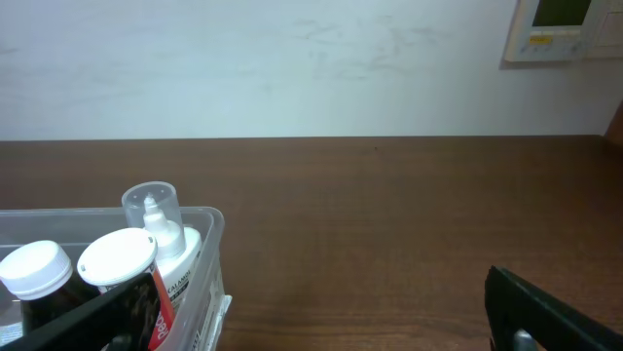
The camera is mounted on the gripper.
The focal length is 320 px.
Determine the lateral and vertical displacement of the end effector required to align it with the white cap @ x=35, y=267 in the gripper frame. 15.7 centimetres left and 5.2 centimetres down
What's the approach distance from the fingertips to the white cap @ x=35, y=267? about 6.8 centimetres
